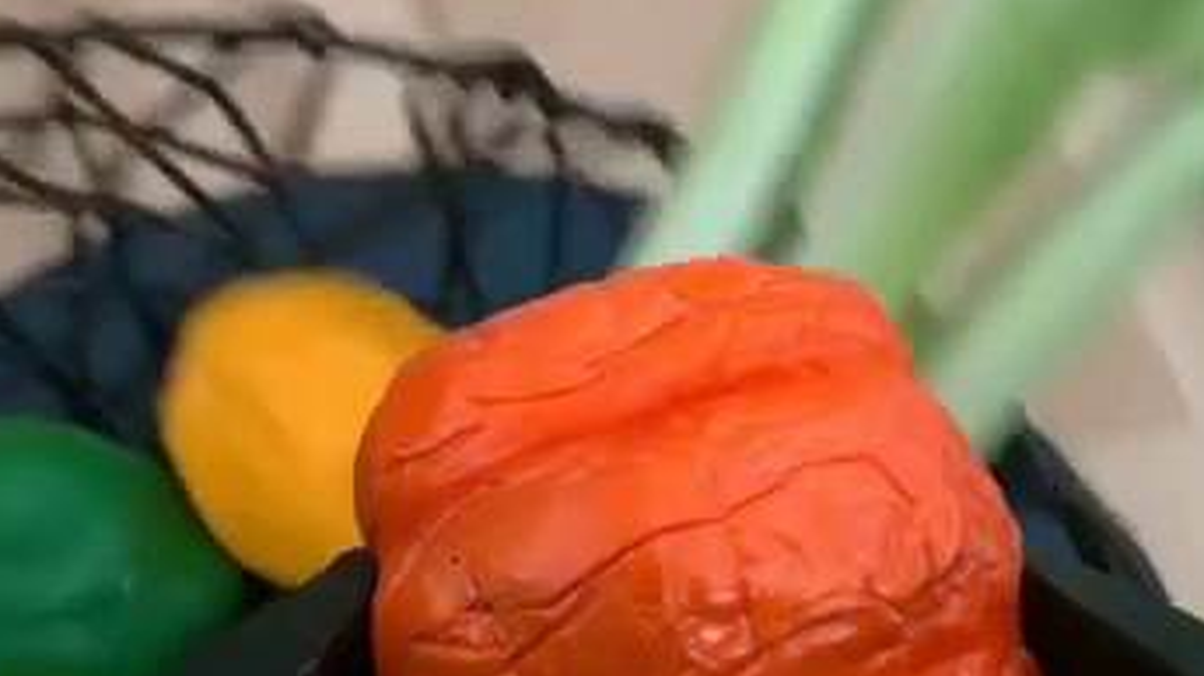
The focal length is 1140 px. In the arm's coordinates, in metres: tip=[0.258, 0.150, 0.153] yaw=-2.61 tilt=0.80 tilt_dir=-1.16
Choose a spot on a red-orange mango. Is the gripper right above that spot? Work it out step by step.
Red-orange mango: at (701, 604)
Going straight down, the gripper lands at: (690, 593)
Gap right in the picture ≈ -0.005 m
Gap up in the picture ≈ -0.007 m
Picture right, in the arm's axes = (cos(yaw), sin(yaw)) = (cos(-2.61), sin(-2.61)) = (-0.862, -0.507)
Picture up, in the arm's axes = (-sin(yaw), cos(yaw)) = (0.507, -0.862)
Move = gap right × picture right + gap up × picture up = -0.005 × (-0.862, -0.507) + (-0.007) × (0.507, -0.862) = (0.001, 0.009) m
New position = tip + move = (0.258, 0.150) + (0.001, 0.009) = (0.259, 0.159) m
Length of the move = √(0.001² + 0.009²) = 0.009 m
Lined up (within 0.02 m)? 0.009 < 0.02, so yes
